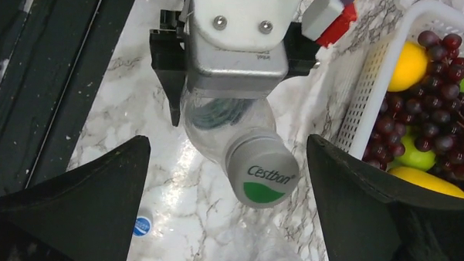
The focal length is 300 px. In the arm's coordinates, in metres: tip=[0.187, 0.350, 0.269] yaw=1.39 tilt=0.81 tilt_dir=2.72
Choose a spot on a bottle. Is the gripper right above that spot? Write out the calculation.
Bottle: at (231, 131)
Spot straight below the gripper: (226, 142)
Offset right in the image ≈ 0.004 m
Offset up in the image ≈ 0.004 m
Image right, in the arm's axes = (cos(yaw), sin(yaw)) = (cos(1.39), sin(1.39)) = (0.180, 0.984)
Image up, in the arm's axes = (-sin(yaw), cos(yaw)) = (-0.984, 0.180)
Move = offset right × image right + offset up × image up = 0.004 × (0.180, 0.984) + 0.004 × (-0.984, 0.180) = (-0.003, 0.005) m
New position = tip + move = (0.187, 0.350) + (-0.003, 0.005) = (0.184, 0.355) m
Length of the move = √((-0.003)² + 0.005²) = 0.006 m
Lined up (within 0.02 m)? 0.006 < 0.02, so yes
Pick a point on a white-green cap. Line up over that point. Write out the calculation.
White-green cap: at (262, 166)
Spot straight below the gripper: (226, 142)
Offset right in the image ≈ 0.010 m
Offset up in the image ≈ -0.006 m
Image right, in the arm's axes = (cos(yaw), sin(yaw)) = (cos(1.39), sin(1.39)) = (0.180, 0.984)
Image up, in the arm's axes = (-sin(yaw), cos(yaw)) = (-0.984, 0.180)
Move = offset right × image right + offset up × image up = 0.010 × (0.180, 0.984) + (-0.006) × (-0.984, 0.180) = (0.008, 0.009) m
New position = tip + move = (0.187, 0.350) + (0.008, 0.009) = (0.195, 0.359) m
Length of the move = √(0.008² + 0.009²) = 0.012 m
Lined up before moving (within 0.02 m)? 0.012 < 0.02, so yes
